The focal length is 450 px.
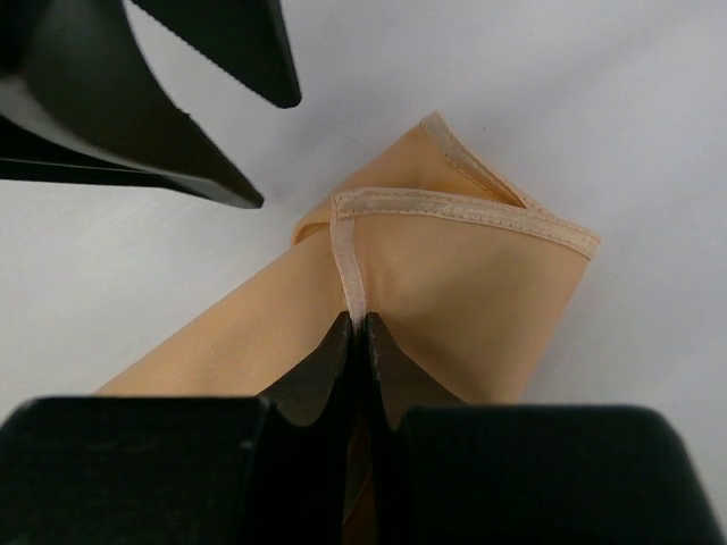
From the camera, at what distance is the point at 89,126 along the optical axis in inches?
2.63

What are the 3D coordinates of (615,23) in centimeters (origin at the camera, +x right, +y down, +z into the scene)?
(9.9, -9.8, 17.4)

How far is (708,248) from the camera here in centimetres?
14.7

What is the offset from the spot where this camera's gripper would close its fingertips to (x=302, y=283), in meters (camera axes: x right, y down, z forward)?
(-0.019, -0.014, 0.005)

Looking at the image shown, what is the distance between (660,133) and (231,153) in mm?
163

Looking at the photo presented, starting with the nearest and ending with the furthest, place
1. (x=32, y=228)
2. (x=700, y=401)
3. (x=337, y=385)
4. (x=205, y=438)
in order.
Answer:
(x=205, y=438)
(x=337, y=385)
(x=700, y=401)
(x=32, y=228)

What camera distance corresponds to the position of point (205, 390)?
0.492 ft

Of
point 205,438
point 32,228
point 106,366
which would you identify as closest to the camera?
point 205,438

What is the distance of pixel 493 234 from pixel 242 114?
0.380 feet

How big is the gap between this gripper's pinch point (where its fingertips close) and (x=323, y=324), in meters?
0.01

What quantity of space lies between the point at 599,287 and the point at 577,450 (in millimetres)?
132

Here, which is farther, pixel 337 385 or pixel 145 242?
pixel 145 242

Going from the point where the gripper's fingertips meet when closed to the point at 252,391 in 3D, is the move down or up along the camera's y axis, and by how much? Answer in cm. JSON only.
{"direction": "down", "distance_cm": 2.2}

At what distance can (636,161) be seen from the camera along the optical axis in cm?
15.8

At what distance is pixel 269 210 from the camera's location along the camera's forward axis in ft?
0.56

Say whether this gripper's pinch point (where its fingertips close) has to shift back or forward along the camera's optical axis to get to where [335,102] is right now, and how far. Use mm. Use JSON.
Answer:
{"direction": "forward", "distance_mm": 32}

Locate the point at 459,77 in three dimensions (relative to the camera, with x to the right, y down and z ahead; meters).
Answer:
(0.038, -0.078, 0.177)

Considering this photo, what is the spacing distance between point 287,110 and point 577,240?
12.2 cm

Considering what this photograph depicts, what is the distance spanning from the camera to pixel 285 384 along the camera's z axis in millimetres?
89

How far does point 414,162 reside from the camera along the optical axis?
15.7 centimetres

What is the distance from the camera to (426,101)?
176mm

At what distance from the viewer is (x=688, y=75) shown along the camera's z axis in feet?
0.54

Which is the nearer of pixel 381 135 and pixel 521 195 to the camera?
pixel 521 195

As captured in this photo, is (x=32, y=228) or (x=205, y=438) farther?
(x=32, y=228)

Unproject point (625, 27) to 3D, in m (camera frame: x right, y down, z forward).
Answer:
(0.102, -0.096, 0.173)

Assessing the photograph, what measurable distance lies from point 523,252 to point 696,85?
0.10 meters

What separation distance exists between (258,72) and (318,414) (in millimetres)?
112
